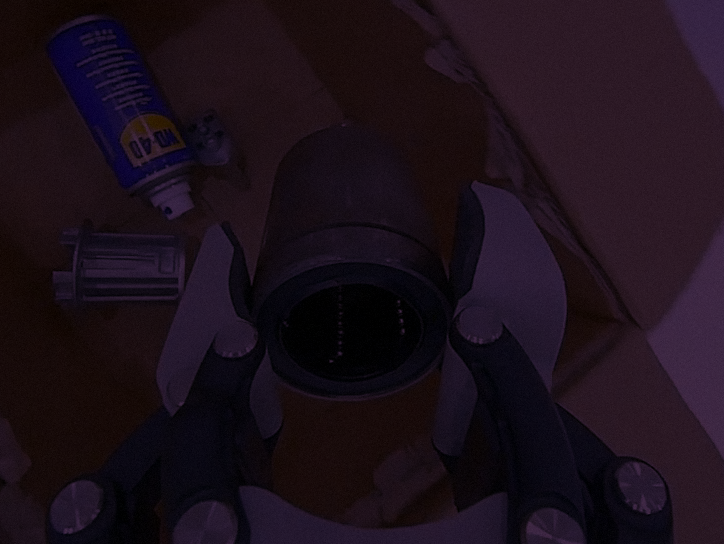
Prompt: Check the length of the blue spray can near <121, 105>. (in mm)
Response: 120 mm

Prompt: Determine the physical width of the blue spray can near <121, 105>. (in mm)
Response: 43 mm

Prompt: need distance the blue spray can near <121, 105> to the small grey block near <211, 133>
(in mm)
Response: 52 mm

